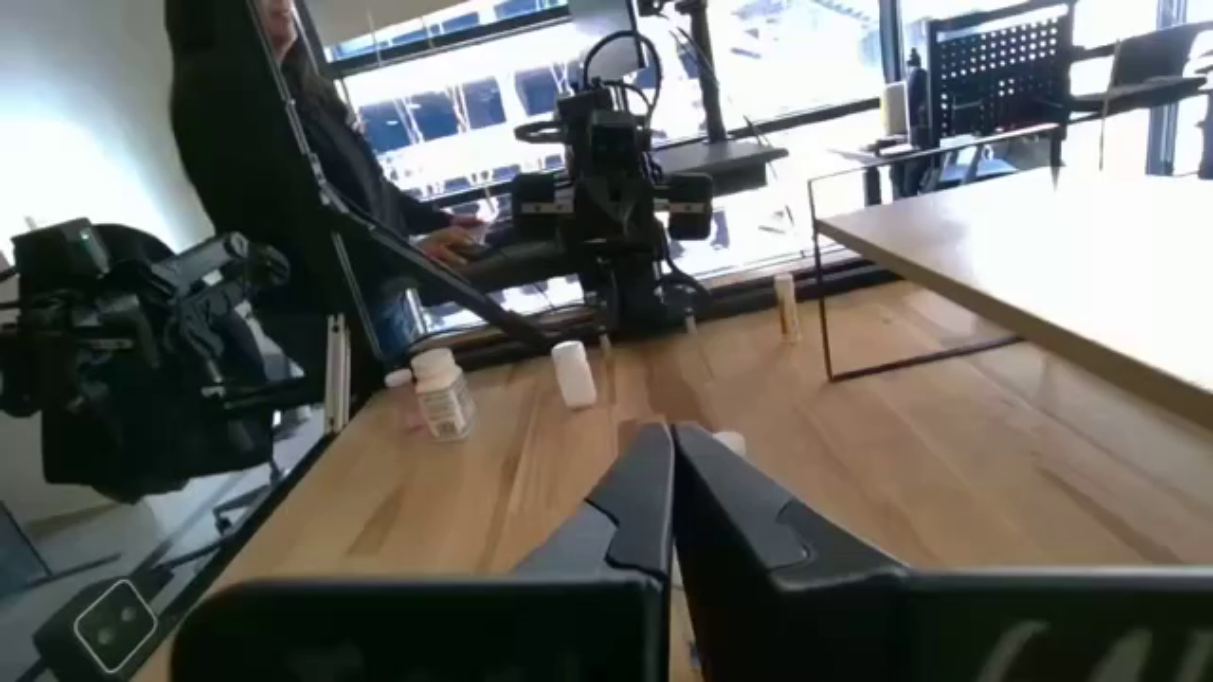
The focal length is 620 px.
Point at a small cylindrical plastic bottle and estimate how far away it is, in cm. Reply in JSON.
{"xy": [448, 408], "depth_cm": 58.5}
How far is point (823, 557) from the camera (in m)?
0.060
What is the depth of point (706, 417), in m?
0.534
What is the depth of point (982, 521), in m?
0.349
